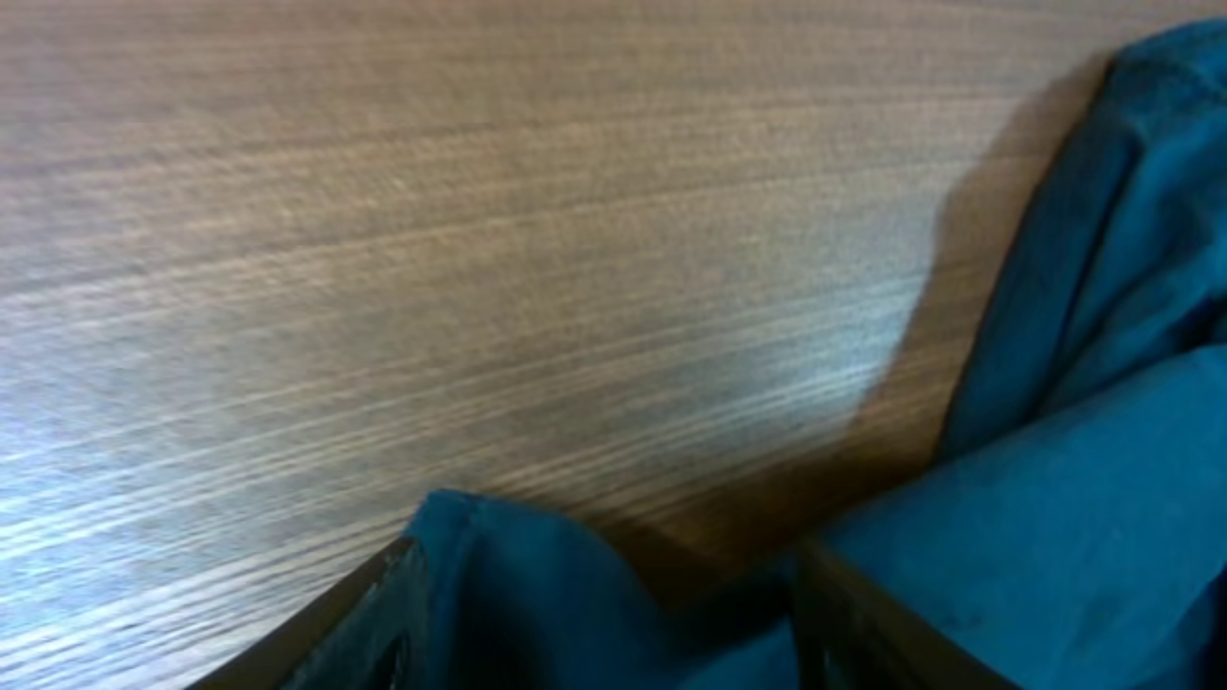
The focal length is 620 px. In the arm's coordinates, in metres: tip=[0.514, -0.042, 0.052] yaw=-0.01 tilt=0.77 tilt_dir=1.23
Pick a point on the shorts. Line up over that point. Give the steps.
Shorts: at (518, 595)
Spot straight below the gripper: (547, 549)
Offset right in the image ≈ -0.006 m
Offset up in the image ≈ -0.010 m
Image right, in the arm's axes = (cos(yaw), sin(yaw)) = (cos(-0.01), sin(-0.01)) = (1.000, -0.010)
Image up, in the arm's axes = (-sin(yaw), cos(yaw)) = (0.010, 1.000)
Move = offset right × image right + offset up × image up = -0.006 × (1.000, -0.010) + (-0.010) × (0.010, 1.000) = (-0.006, -0.010) m
New position = tip + move = (0.514, -0.042) + (-0.006, -0.010) = (0.508, -0.052) m
Length of the move = √((-0.006)² + (-0.010)²) = 0.012 m
Lined up to begin with (within 0.02 m)? 0.012 < 0.02, so yes
